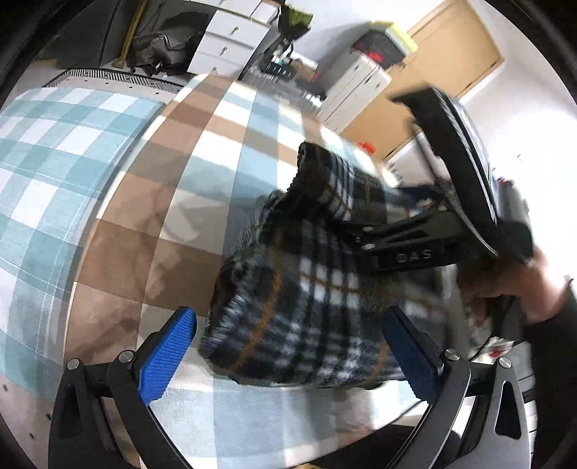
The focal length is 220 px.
**Question:** Range to the brown-blue-white checked cloth at [202, 173] (centimetres)?
**Answer:** approximately 24.0 centimetres

**Question:** Could you estimate how far the spot at pixel [197, 146] is from the camera (centimetres)?
**Answer:** approximately 25.6 centimetres

**Question:** Checking: how far is the spot at pixel [369, 87] from my camera right now (centimetres)?
**Answer:** approximately 105.3 centimetres

**Question:** Tell me the distance from the viewpoint to the spot at pixel [229, 161]. Give it in centimetres.
**Answer:** approximately 27.5 centimetres

**Question:** please estimate depth for the spot at pixel [177, 418]
Give it in centimetres.
**Answer:** approximately 11.5 centimetres

